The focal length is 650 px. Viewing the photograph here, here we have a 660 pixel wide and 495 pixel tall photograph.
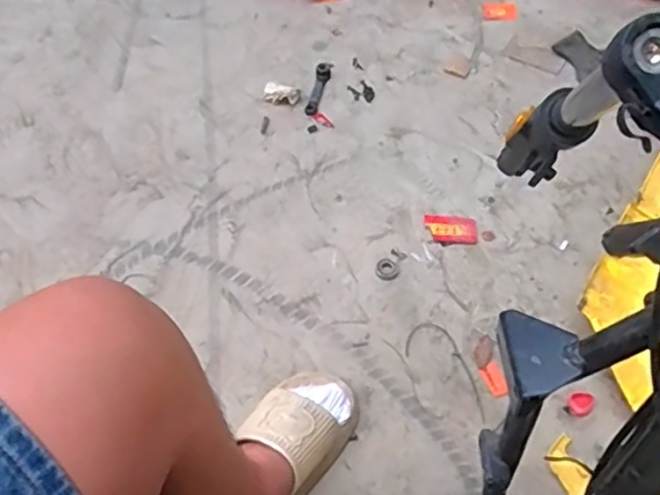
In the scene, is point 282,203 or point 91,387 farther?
point 282,203

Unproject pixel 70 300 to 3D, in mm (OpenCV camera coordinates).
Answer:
(-143, 29, 359)

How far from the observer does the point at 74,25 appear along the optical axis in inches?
54.67

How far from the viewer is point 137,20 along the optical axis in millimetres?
1428

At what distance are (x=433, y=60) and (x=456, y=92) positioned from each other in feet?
0.349

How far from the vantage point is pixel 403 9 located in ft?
4.733

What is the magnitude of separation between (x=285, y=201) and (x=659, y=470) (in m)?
0.760

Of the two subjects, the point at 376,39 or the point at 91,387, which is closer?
the point at 91,387

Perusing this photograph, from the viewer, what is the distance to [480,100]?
1.264m

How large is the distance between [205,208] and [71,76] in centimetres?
45.6

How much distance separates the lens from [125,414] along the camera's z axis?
1.198ft

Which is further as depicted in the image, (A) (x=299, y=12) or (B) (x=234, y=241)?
(A) (x=299, y=12)

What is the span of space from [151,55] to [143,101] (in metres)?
0.164

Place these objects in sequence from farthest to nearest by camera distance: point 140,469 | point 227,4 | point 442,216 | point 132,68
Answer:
point 227,4
point 132,68
point 442,216
point 140,469

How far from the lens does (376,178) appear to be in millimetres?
1120

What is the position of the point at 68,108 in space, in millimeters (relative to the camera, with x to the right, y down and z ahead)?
(-496, -263, 1229)

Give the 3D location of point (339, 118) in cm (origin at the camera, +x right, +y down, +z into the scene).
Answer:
(1.7, -24.2, 122.0)

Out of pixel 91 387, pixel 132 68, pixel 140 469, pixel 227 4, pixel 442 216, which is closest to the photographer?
pixel 91 387

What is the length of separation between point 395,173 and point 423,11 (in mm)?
510

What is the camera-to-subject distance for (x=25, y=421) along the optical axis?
334mm

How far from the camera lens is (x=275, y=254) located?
1.031m

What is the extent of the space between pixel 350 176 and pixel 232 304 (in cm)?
31.6

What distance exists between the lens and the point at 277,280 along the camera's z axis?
3.285 feet
